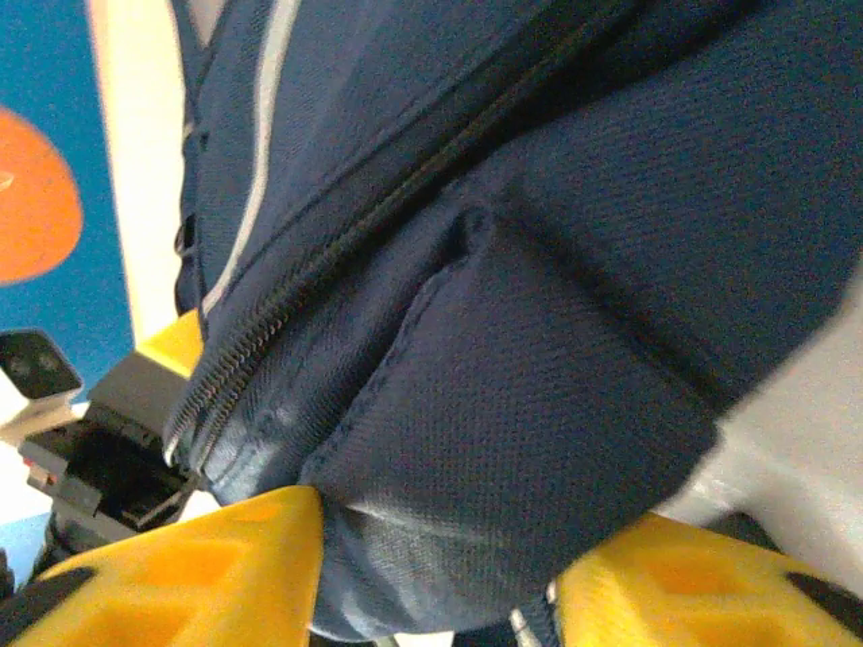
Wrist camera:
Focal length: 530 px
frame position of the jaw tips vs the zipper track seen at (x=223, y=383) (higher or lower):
lower
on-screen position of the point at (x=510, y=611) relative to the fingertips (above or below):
below
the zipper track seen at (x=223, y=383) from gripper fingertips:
4.8cm
